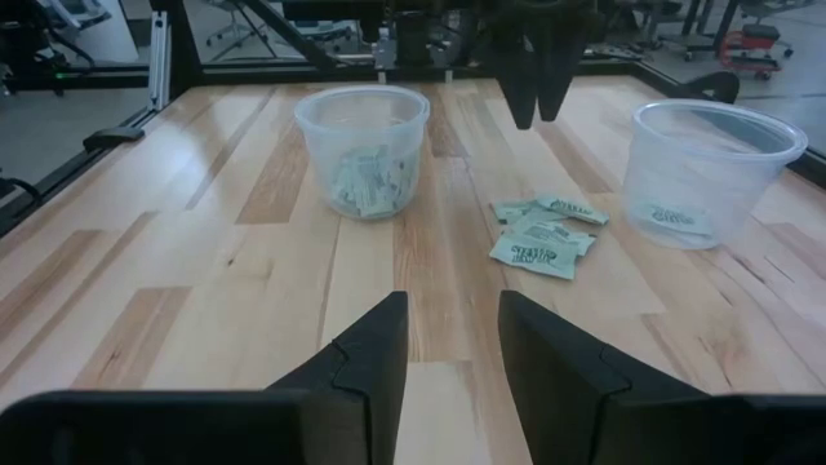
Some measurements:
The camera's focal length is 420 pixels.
Input: Compute the real length of the pale green packet at <543, 257>. In cm, please. No need to be exact. Number only.
Output: 6
